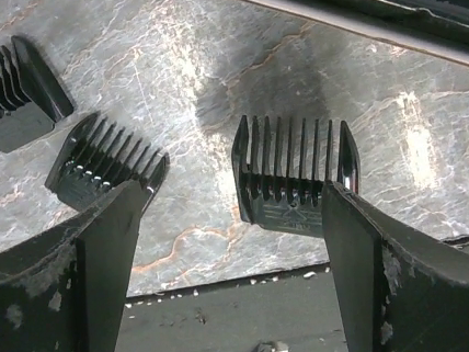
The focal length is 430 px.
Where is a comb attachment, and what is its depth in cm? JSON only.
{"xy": [284, 162], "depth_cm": 18.5}
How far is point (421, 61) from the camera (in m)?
0.175
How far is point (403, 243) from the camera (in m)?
0.090
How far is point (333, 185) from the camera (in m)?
0.139
